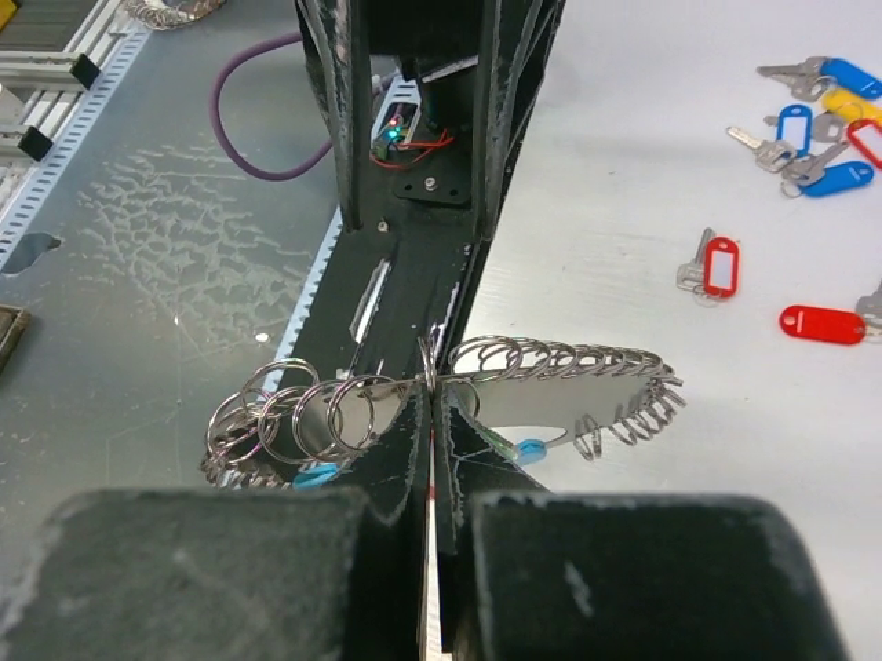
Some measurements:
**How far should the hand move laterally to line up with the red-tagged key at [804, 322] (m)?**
right 0.24

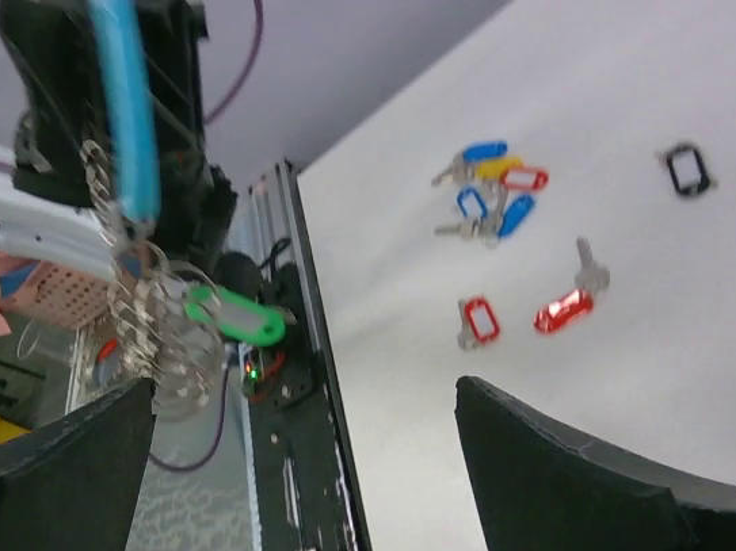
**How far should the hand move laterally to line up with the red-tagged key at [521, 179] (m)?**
right 0.21

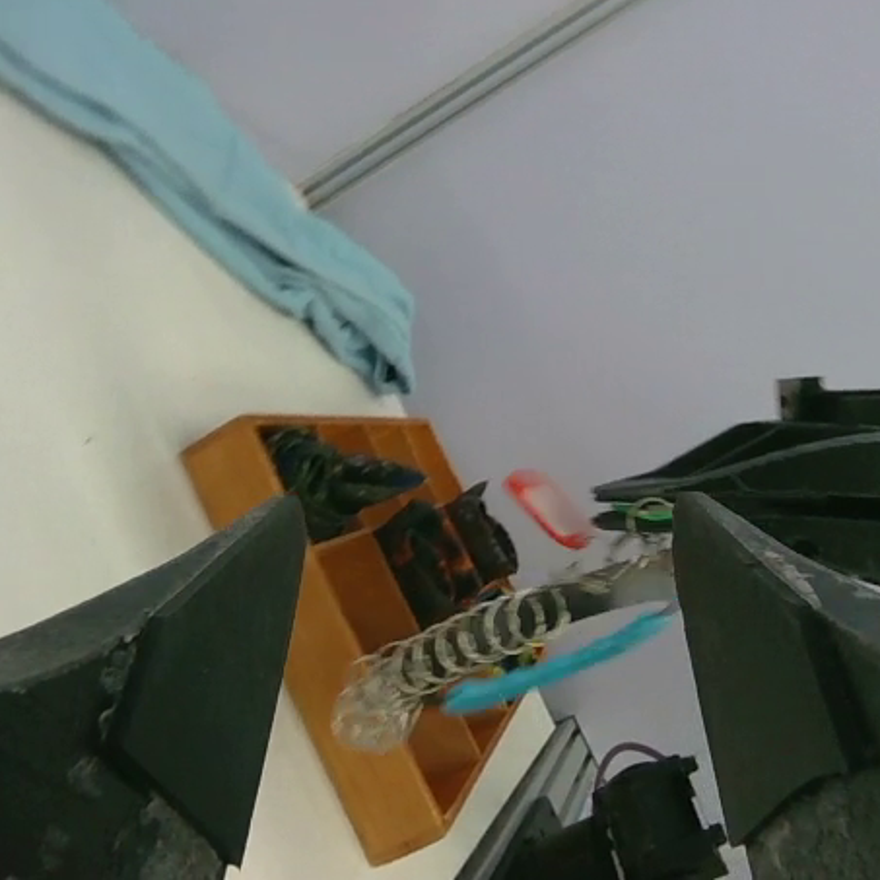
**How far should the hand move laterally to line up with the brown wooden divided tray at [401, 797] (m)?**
left 0.05

